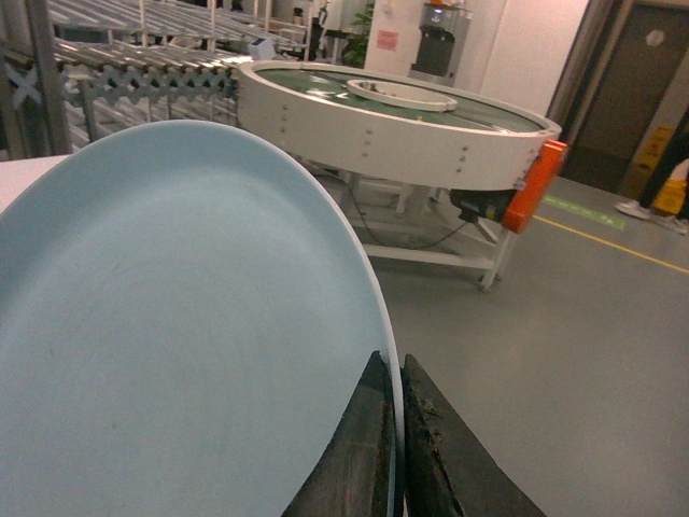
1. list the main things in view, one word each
plate, gripper, turntable, racks, floor, door, shoes
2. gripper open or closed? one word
closed
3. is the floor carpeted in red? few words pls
no, it's plain grey
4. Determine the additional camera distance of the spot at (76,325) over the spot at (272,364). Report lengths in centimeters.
2.4
